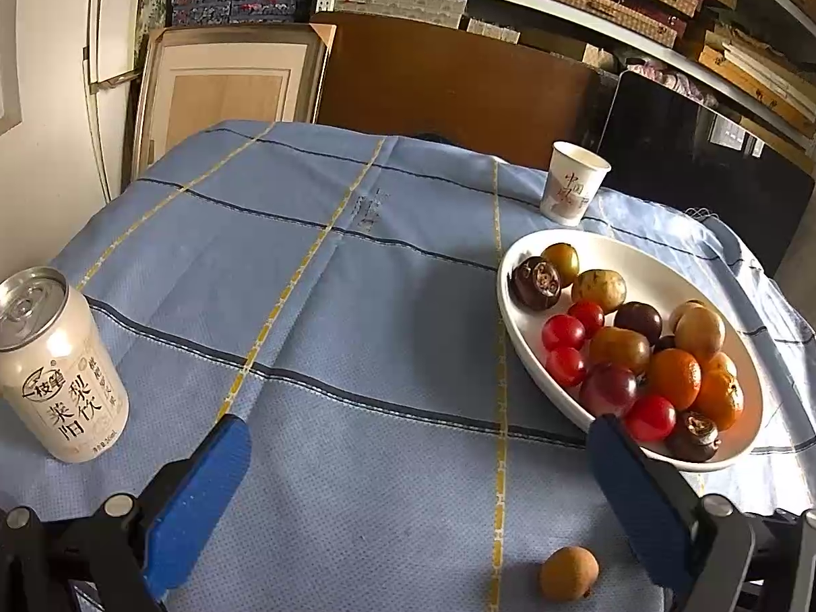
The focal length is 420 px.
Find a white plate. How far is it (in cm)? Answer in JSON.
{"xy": [653, 284], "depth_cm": 37.4}
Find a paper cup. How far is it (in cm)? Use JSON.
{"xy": [575, 174], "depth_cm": 42.6}
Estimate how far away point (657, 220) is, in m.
0.552
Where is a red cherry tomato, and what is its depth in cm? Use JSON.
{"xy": [564, 363], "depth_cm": 24.9}
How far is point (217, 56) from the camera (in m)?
1.018
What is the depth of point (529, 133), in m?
1.193
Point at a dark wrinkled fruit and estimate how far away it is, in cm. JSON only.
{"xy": [534, 281], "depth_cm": 30.1}
